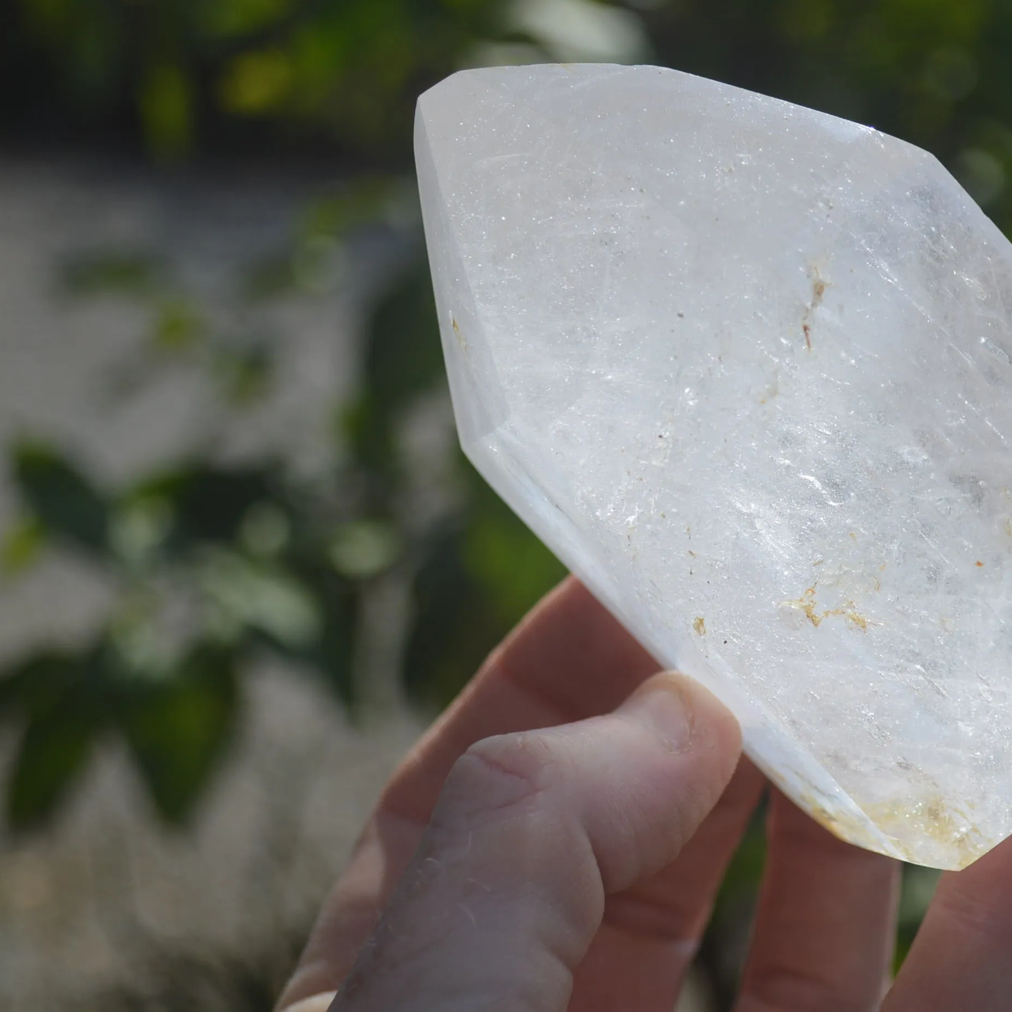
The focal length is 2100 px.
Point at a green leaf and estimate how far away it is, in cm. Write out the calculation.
Pixel: (471, 594)
Edges: (416, 702), (512, 513)
Size in the image = sqrt((512 - 416)^2 + (702 - 513)^2) = 212 px
Actual size ≈ 5.3 cm
Depth = focal length * actual size / size in the image = 2100 * 5.3 / 212 = 52.5 cm
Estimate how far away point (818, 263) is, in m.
0.414
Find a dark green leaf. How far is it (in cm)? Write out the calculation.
Pixel: (183, 730)
Edges: (158, 814), (209, 647)
Size in the image = sqrt((209 - 158)^2 + (814 - 647)^2) = 175 px
Actual size ≈ 4.2 cm
Depth = focal length * actual size / size in the image = 2100 * 4.2 / 175 = 50.4 cm
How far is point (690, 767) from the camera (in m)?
0.411
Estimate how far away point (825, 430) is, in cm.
41.4
